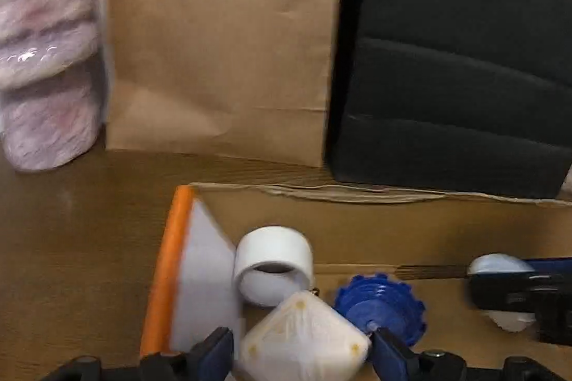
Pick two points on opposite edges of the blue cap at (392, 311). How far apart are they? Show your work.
Physical span ≈ 5.6 cm
Endpoints: (341, 287), (426, 328)
Span in the image = √((426 − 341)² + (328 − 287)²) = 94 px
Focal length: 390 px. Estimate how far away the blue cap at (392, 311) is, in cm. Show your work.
Depth = focal length × physical span ÷ span in the image = 390 × 5.6 ÷ 94 = 23.2 cm
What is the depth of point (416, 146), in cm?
31.7
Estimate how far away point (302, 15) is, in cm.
26.7
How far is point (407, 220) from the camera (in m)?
0.231
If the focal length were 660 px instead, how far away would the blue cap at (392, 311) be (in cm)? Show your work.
Depth = focal length × physical span ÷ span in the image = 660 × 5.6 ÷ 94 = 39.3 cm
